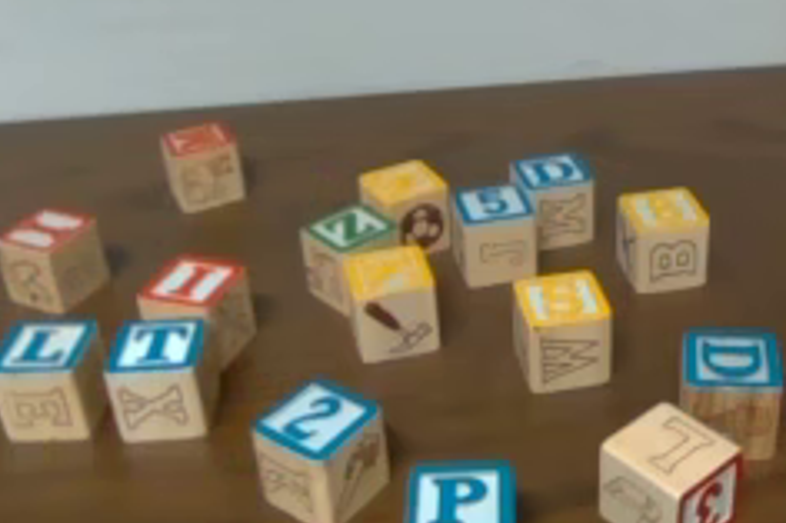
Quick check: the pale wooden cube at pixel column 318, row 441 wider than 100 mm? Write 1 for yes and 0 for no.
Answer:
0
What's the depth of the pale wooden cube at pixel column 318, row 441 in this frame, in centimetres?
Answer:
Around 32.3 cm
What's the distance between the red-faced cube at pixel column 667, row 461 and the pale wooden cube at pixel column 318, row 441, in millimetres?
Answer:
Around 104 mm
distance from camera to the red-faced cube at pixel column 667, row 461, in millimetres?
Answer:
Around 310 mm
